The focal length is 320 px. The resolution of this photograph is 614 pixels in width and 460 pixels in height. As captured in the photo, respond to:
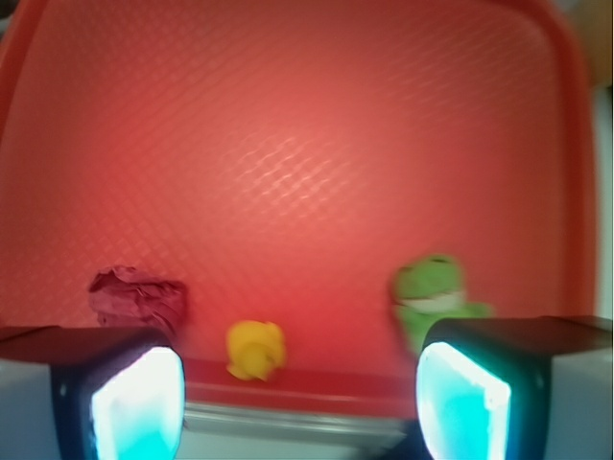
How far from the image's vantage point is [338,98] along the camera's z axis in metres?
0.20

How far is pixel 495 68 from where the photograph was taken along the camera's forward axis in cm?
20.6

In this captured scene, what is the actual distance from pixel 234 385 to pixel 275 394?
0.02m

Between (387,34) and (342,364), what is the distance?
0.717 feet

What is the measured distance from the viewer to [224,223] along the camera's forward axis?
0.20 metres

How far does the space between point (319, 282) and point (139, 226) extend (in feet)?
0.39

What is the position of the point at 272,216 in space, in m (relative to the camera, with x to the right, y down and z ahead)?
(-0.012, -0.011, 0.197)

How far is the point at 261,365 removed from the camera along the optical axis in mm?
170

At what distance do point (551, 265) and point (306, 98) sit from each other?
7.64 inches

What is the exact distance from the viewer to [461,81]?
0.20 meters

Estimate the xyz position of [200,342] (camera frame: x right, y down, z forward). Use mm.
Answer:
(-55, 66, 190)

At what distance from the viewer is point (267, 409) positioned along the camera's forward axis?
0.18 metres

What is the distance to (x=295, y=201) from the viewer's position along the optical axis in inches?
7.80

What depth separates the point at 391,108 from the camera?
0.20 meters

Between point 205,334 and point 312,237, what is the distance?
8.8 centimetres

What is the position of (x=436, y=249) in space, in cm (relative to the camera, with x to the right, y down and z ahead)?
(9.0, 0.9, 19.6)

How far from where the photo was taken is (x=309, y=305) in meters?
0.19

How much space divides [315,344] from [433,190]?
4.79 inches
